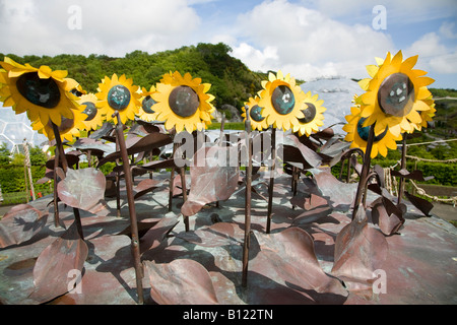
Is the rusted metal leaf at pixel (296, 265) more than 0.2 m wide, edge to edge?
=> yes
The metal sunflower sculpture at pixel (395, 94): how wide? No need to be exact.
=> 0.3 m
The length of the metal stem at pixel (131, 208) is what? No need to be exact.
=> 0.6 m
